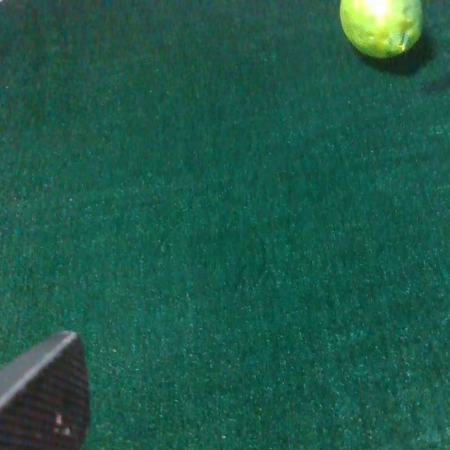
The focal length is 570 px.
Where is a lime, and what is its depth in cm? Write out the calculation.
Pixel: (381, 23)
Edge pixels: (342, 29), (422, 29)
Apparent span = 422 - 342 = 80 px
Real span ≈ 6.6 cm
Distance from the camera = focal length × real span / apparent span = 570 × 6.6 / 80 = 47.0 cm
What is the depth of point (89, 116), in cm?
49.1
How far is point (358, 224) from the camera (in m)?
0.42
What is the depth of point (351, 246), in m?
0.41
